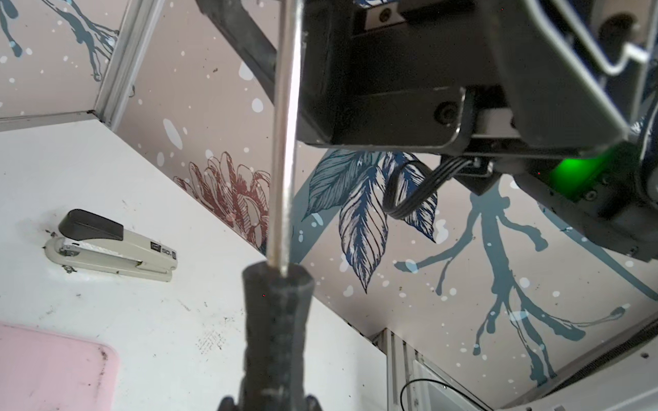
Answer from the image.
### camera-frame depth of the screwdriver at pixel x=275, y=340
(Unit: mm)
68 mm.

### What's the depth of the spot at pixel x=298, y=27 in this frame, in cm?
It's 6.9 cm away.

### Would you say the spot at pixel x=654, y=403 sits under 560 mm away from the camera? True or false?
true

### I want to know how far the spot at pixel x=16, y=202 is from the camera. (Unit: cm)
Roughly 36.9 cm.

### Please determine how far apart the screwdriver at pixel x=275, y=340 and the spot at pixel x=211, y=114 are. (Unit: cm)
Just about 65.6 cm.

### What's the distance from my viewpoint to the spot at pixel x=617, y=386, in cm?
I'd estimate 36.6 cm.

